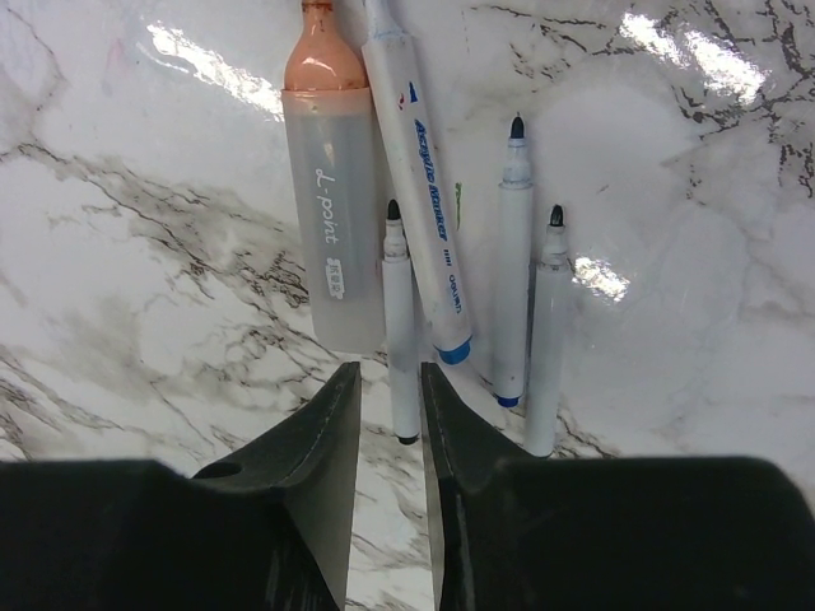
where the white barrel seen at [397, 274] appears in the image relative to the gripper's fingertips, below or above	Above.
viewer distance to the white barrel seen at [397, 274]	0.147 meters.
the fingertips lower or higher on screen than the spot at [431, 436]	Higher.
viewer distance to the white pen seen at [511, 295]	0.150 meters.
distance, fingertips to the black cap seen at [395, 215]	0.046 meters.
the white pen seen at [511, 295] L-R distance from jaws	Right: 0.036 meters.
